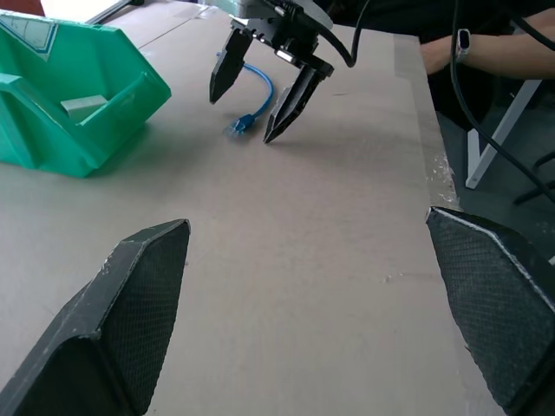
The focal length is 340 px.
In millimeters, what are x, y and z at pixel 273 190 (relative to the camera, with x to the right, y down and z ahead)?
(-3, -14, 259)

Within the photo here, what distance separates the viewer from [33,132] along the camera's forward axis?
0.704 feet

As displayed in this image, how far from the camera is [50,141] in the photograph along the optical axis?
21.8cm

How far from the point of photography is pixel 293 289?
194 millimetres

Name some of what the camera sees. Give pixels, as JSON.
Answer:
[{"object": "blue cable", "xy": [245, 122]}]

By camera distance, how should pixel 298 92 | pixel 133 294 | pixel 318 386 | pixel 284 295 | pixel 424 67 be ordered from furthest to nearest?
pixel 424 67 > pixel 298 92 > pixel 284 295 > pixel 318 386 > pixel 133 294

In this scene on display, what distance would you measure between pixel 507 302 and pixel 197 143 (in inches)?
10.66

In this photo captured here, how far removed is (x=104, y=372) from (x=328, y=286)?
152 millimetres

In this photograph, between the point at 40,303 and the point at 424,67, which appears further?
the point at 424,67

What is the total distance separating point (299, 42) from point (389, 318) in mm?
209

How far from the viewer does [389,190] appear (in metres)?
0.270

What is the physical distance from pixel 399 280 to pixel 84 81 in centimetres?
30.4

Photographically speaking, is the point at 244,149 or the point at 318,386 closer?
the point at 318,386

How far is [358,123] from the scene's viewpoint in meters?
0.347

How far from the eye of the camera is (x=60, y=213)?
0.741 ft

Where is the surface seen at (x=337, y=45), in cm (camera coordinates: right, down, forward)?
(4.8, -13.1, 27.2)

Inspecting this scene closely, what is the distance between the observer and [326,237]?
227 millimetres

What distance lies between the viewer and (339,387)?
156 millimetres
